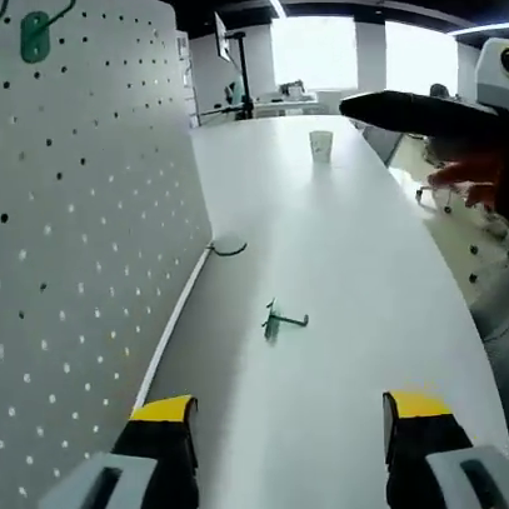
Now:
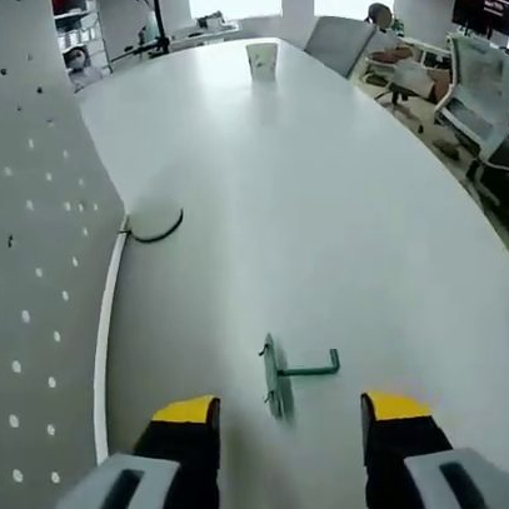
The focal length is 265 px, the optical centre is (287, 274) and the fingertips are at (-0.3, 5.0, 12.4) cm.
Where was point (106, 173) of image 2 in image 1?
[204, 201]
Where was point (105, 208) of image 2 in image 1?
[202, 228]
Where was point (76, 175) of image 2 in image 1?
[179, 197]
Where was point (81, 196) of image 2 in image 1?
[181, 213]
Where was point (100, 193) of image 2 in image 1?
[196, 214]
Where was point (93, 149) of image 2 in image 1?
[197, 179]
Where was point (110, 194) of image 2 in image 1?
[203, 217]
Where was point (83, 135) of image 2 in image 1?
[192, 166]
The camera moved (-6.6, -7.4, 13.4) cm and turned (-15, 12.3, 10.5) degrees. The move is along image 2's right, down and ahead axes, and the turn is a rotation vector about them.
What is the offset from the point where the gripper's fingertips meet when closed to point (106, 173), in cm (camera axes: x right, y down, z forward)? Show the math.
In image 1: (204, 201)
Lens distortion: too large to triangulate
Estimated depth ≈ 17.4 cm
Right of the camera ≈ -15.3 cm
Down from the camera ≈ -8.6 cm
From the fingertips = (right, down, depth) − fingertips = (-15.3, -8.6, 17.4) − (-0.3, 5.0, 12.4) = (-15.0, -13.6, 5.0) cm
Would the fingertips close on that exact spot? no
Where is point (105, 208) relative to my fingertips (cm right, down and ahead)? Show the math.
In image 1: (202, 228)
Lens distortion: too large to triangulate
Estimated depth ≈ 17.4 cm
Right of the camera ≈ -14.9 cm
Down from the camera ≈ -5.4 cm
From the fingertips = (right, down, depth) − fingertips = (-14.9, -5.4, 17.4) − (-0.3, 5.0, 12.4) = (-14.6, -10.4, 5.0) cm
Would the fingertips close on that exact spot? no
